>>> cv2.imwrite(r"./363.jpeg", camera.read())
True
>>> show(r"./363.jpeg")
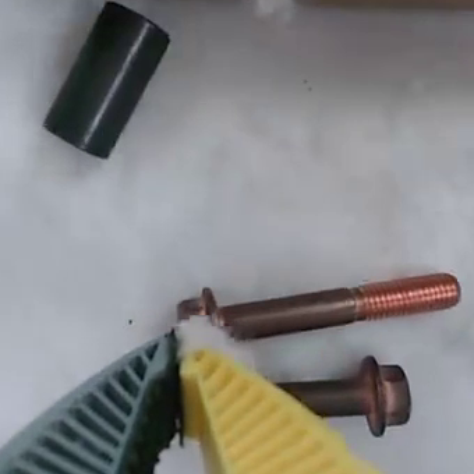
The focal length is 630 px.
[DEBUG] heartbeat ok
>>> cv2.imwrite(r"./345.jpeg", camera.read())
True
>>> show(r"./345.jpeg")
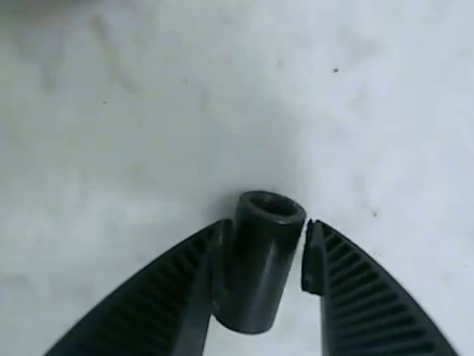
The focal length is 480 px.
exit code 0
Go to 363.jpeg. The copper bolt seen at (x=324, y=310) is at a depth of seventeen centimetres.
